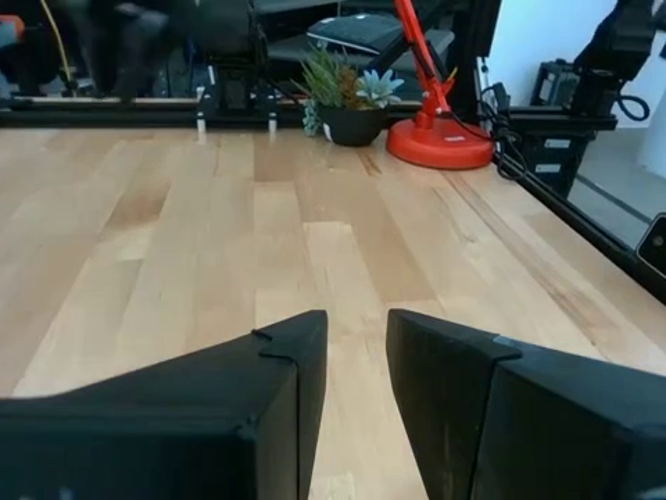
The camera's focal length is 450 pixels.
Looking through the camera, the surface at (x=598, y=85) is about 0.714m away.
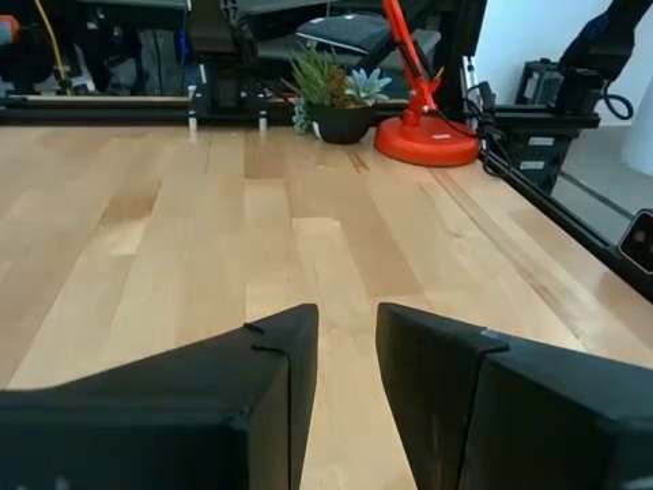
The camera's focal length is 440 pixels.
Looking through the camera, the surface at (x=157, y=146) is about 0.580m away.
